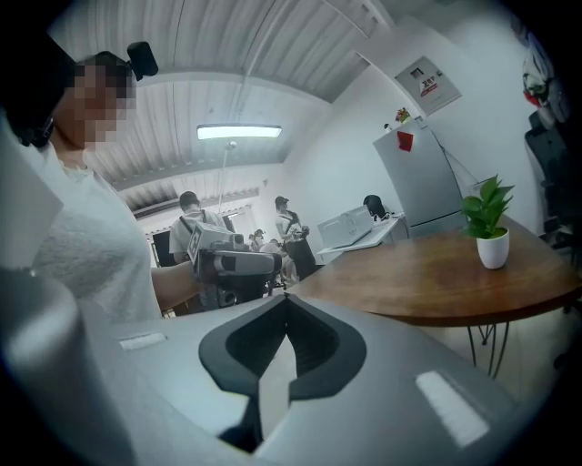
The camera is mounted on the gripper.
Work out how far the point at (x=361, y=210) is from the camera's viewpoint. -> 1.107 metres
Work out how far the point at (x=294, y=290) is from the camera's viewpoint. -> 0.662 metres
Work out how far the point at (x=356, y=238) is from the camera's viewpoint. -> 1.008 metres
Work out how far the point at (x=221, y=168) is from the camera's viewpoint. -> 2.410 metres
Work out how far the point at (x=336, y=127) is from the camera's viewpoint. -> 1.806 metres
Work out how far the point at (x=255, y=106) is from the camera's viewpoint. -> 1.527 metres
